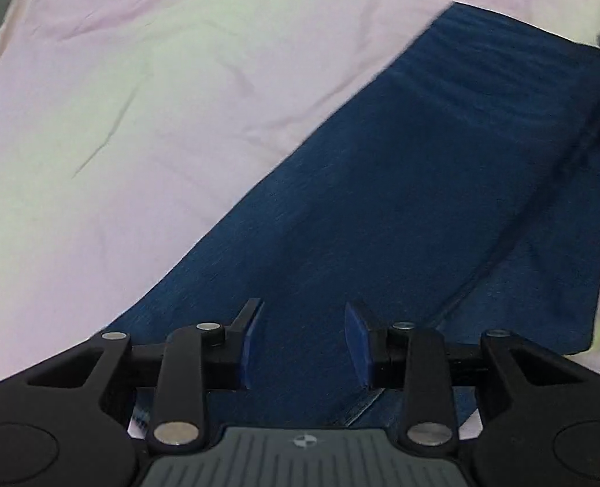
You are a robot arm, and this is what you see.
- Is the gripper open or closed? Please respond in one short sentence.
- The gripper is open.
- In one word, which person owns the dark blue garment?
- Unknown
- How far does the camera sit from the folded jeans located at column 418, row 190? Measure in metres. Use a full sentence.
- The image puts the folded jeans located at column 418, row 190 at a depth of 0.338 m.
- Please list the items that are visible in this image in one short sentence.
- A dark blue garment, a pale pink and yellowish fabric surface, and a black gripper are visible.
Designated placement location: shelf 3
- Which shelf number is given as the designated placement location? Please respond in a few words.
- Shelf 3
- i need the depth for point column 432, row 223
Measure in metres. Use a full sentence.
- From the viewpoint of this photo, point column 432, row 223 is 0.324 m away.
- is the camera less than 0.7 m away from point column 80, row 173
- yes
